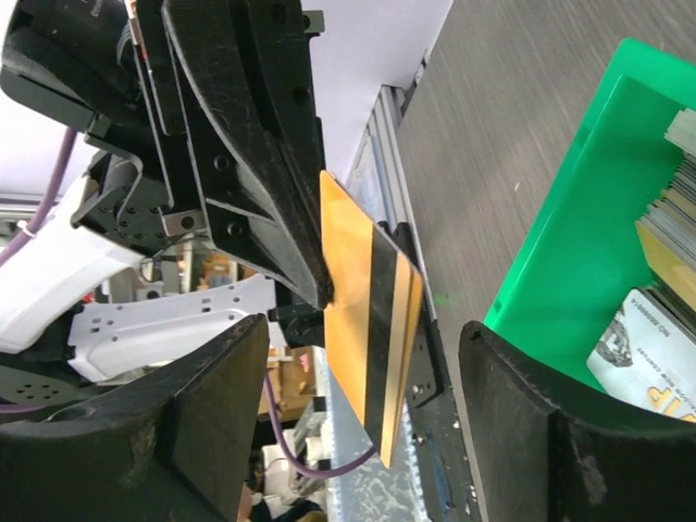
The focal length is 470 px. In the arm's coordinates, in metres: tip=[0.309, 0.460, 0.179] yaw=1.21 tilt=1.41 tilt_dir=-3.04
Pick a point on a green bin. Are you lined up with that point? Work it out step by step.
Green bin: at (578, 269)
Going straight down, the gripper lands at: (362, 323)
Error right in the image ≈ -0.024 m, ignoring height (the point only appears right of the landing spot because of the viewpoint)
Error up in the image ≈ 0.030 m
Image right, in the arm's axes = (cos(yaw), sin(yaw)) = (cos(1.21), sin(1.21)) = (0.353, 0.936)
Image up, in the arm's axes = (-sin(yaw), cos(yaw)) = (-0.936, 0.353)
Move = error right × image right + error up × image up = -0.024 × (0.353, 0.936) + 0.030 × (-0.936, 0.353) = (-0.037, -0.012) m
Goal = tip + move = (0.309, 0.460) + (-0.037, -0.012) = (0.272, 0.448) m
Distance to move = √((-0.037)² + (-0.012)²) = 0.039 m
Lined up (within 0.02 m)? 0.039 ≥ 0.02, so no
